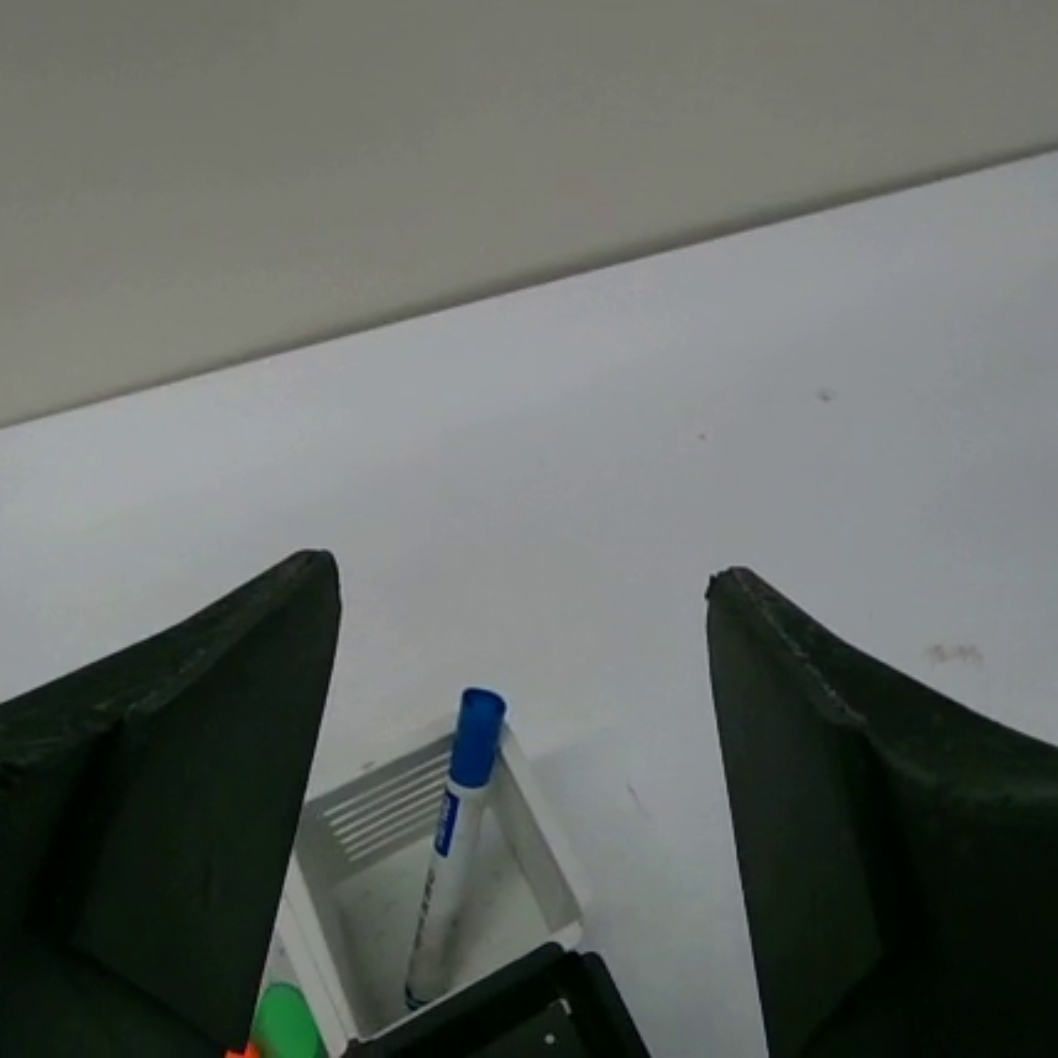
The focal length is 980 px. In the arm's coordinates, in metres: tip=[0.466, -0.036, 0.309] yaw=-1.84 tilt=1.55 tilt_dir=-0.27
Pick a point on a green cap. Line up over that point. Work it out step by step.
Green cap: at (280, 1024)
Spot straight below the gripper: (517, 976)
Error right in the picture ≈ -0.070 m
Error up in the picture ≈ -0.033 m
Picture right, in the arm's axes = (cos(yaw), sin(yaw)) = (cos(-1.84), sin(-1.84)) = (-0.266, -0.964)
Picture up, in the arm's axes = (-sin(yaw), cos(yaw)) = (0.964, -0.266)
Move = error right · picture right + error up · picture up = -0.070 · (-0.266, -0.964) + (-0.033) · (0.964, -0.266) = (-0.013, 0.076) m
Target = tip + move = (0.466, -0.036) + (-0.013, 0.076) = (0.453, 0.040) m
Length of the move = √((-0.013)² + 0.076²) = 0.077 m
Lined up before moving (within 0.02 m)? 0.077 ≥ 0.02, so no
